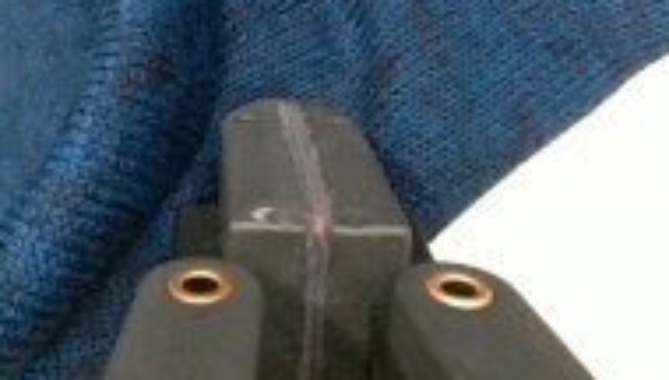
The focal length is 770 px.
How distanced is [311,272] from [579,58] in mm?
57

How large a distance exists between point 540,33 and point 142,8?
56 millimetres

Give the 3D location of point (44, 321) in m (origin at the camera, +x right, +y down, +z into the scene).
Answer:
(-0.034, 0.016, 0.089)

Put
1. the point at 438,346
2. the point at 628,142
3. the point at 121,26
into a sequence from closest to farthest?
the point at 438,346, the point at 121,26, the point at 628,142

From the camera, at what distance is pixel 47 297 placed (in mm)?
88

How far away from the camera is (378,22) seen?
0.360 feet

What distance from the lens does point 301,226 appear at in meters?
0.075

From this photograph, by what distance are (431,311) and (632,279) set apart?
0.235 feet

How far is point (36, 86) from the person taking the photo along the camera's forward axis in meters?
0.100

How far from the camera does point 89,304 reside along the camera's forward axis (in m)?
0.092

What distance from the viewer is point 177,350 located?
0.061m

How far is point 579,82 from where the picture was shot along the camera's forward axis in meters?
0.111

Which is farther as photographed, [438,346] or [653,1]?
[653,1]

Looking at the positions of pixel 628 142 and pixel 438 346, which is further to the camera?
pixel 628 142

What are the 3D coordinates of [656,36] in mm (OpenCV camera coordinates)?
(45, -22, 114)

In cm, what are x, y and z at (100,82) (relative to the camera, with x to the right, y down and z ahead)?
(-2.9, -1.3, 9.3)

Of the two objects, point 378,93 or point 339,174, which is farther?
point 378,93

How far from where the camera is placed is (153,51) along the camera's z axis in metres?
0.094

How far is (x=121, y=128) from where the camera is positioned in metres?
0.092

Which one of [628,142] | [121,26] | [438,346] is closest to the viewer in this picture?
[438,346]

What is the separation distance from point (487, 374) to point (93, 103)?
5.6 centimetres

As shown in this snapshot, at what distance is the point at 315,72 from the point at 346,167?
0.086 feet
